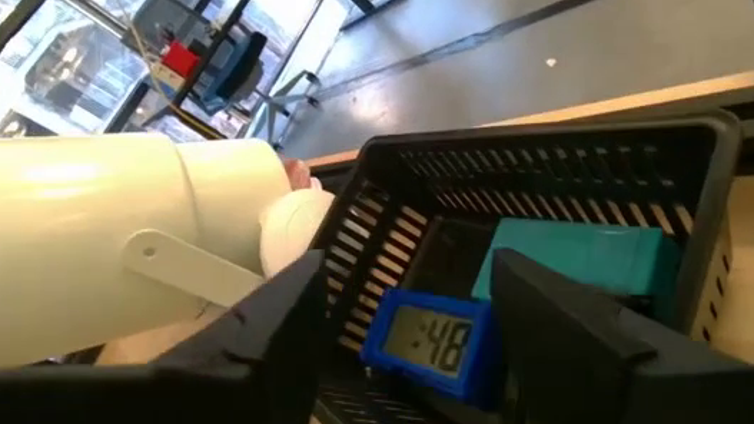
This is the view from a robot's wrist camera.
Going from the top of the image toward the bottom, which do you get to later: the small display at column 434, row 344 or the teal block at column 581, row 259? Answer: the small display
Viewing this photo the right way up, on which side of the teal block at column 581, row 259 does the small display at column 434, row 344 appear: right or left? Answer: left
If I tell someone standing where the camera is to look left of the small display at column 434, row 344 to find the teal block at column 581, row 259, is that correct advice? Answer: no
